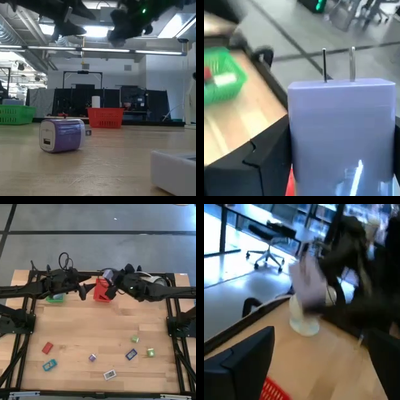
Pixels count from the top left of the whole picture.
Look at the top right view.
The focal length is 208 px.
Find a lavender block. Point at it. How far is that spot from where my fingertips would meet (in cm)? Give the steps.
Where the fingertips would meet: pixel (342, 123), depth: about 10.9 cm
Lavender block: pixel (342, 118), depth: about 8.5 cm
Ahead = object depth - fingertip depth = 8.5 - 10.9 = -2.4 cm
Right of the fingertips: about -0.2 cm
Down from the fingertips: about -0.6 cm
Total distance = sqrt(ahead^2 + right^2 + down^2) = sqrt((-2.4)^2 + (-0.2)^2 + (-0.6)^2) = 2.5 cm
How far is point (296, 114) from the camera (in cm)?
8.5
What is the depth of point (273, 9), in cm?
297.5
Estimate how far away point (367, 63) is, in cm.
274.5
